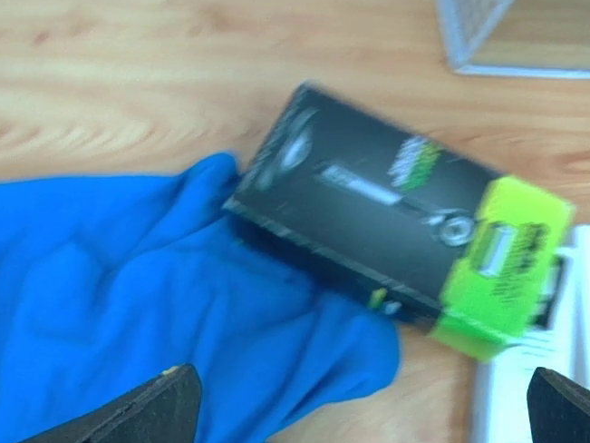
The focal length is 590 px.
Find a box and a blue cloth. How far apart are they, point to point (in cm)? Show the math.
Box: at (428, 233), depth: about 34.0 cm
Blue cloth: at (65, 283), depth: about 33.5 cm
Gap across the image: about 21.0 cm
Depth gap = 34.0 - 33.5 = 0.5 cm
Distance = sqrt(gap across the image^2 + depth gap^2) = sqrt(21.0^2 + 0.5^2) = 21.0 cm
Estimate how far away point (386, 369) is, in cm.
36.3
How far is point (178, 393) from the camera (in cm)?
13.1
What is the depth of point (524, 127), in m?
0.466
